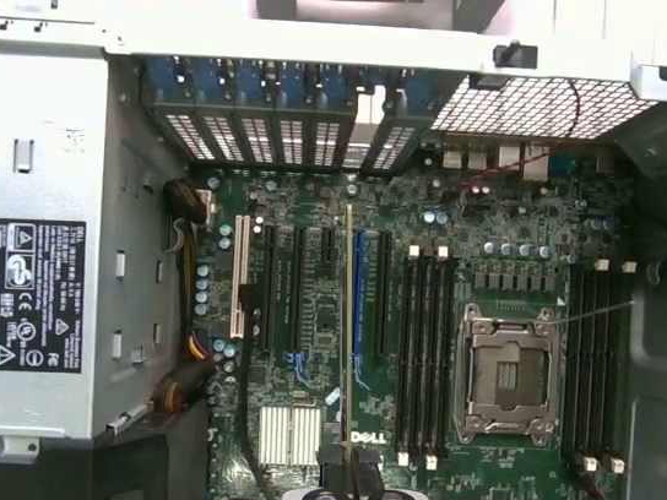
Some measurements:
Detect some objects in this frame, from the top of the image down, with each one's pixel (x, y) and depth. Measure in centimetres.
1. white PCI slot: [243, 223], 33.6 cm
2. black RAM slot: [270, 234], 34.2 cm
3. black RAM slot: [327, 235], 34.1 cm
4. black RAM slot: [385, 238], 34.6 cm
5. blue PCIe slot: [359, 264], 34.6 cm
6. black RAM slot: [297, 277], 34.3 cm
7. black RAM slot: [621, 284], 35.4 cm
8. black RAM slot: [418, 294], 35.0 cm
9. black RAM slot: [587, 325], 35.3 cm
10. black RAM slot: [426, 332], 35.1 cm
11. black RAM slot: [443, 333], 35.1 cm
12. black RAM slot: [406, 337], 35.0 cm
13. silver CPU socket: [508, 370], 35.3 cm
14. black RAM slot: [598, 391], 35.3 cm
15. black RAM slot: [570, 405], 35.4 cm

